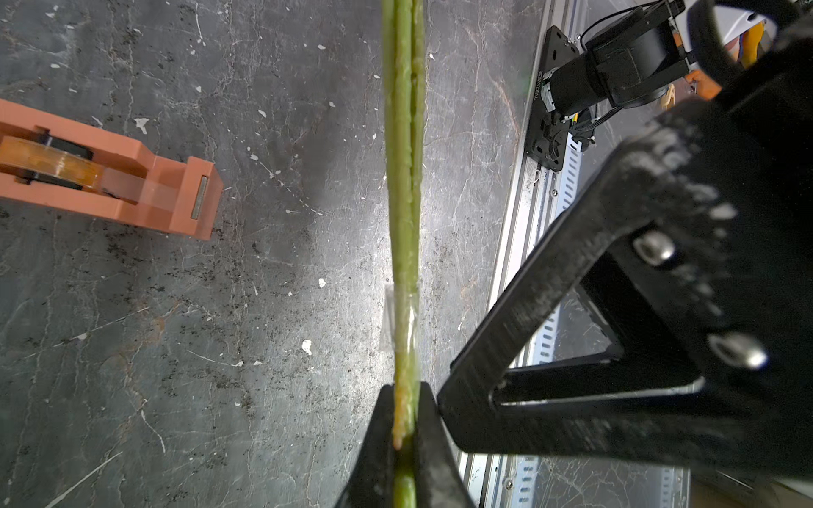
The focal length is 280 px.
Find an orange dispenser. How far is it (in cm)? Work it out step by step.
Position in the image: (72, 166)
Edges: (93, 215), (114, 133)
Span in the image = sqrt((114 - 93)**2 + (215 - 133)**2) = 85 px
Real span ~ 4.3 cm
Depth = focal length * real span / span in the image = 280 * 4.3 / 85 = 14.2 cm
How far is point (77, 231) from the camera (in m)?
0.186
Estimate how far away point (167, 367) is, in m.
0.203
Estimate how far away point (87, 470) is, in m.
0.182
